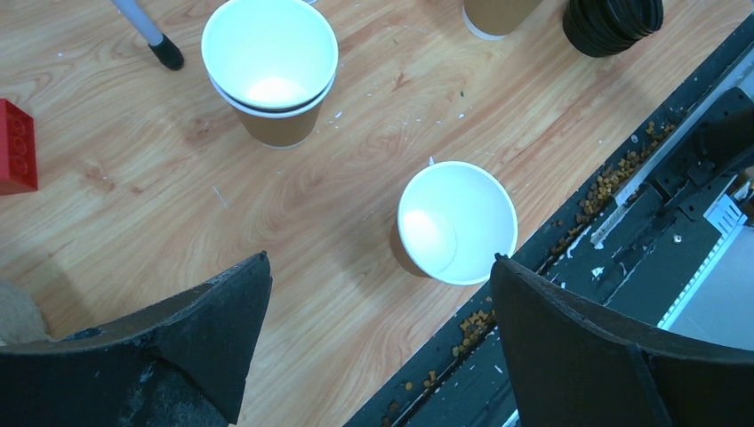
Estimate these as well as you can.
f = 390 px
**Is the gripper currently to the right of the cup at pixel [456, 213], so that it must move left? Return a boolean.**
false

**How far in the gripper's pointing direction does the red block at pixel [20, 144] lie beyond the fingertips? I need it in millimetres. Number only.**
145

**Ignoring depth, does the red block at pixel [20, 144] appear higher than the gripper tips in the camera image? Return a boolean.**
true

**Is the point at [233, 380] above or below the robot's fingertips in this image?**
below

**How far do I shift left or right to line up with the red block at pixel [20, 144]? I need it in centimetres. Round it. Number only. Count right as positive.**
-28

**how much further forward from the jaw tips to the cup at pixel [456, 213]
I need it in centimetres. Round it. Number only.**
14

